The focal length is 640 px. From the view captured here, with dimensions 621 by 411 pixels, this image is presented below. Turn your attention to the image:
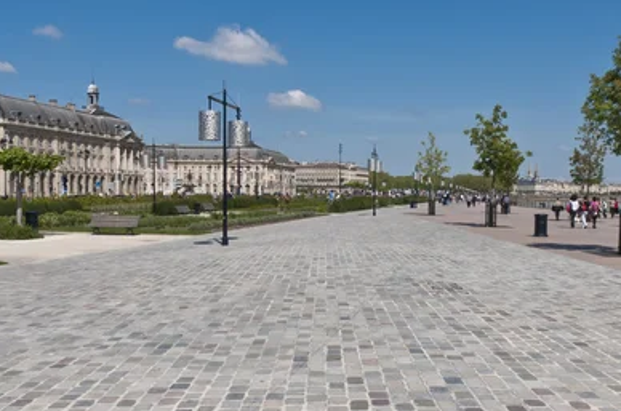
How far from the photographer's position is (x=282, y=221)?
39862 mm

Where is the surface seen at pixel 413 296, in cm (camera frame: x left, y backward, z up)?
(-166, -1026, -147)

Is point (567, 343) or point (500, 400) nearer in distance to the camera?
point (500, 400)

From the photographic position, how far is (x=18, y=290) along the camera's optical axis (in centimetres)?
1102

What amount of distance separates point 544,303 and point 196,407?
21.2ft

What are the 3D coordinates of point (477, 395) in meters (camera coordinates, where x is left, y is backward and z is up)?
(-1.37, -5.21, -1.57)

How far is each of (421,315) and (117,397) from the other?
15.0 feet

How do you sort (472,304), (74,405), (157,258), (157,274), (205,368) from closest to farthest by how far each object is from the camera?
(74,405) < (205,368) < (472,304) < (157,274) < (157,258)

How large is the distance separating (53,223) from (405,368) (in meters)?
30.3

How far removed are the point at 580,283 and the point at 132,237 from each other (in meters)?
17.7

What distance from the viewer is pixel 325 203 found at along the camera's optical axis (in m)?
67.8

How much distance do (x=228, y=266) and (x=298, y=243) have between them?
703 centimetres

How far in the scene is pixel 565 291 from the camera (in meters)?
10.8

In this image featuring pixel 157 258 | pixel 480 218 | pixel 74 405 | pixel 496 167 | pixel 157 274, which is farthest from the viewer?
pixel 480 218

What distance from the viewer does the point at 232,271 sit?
44.7ft

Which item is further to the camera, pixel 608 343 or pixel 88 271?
pixel 88 271

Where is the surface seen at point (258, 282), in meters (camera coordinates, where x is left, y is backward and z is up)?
(0.96, -11.89, -1.43)

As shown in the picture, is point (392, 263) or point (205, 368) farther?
point (392, 263)

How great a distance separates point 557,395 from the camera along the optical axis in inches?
205

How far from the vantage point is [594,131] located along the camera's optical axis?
154 ft

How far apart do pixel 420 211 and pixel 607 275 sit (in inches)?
1826

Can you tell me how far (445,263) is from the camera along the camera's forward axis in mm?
15261

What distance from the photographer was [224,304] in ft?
31.1
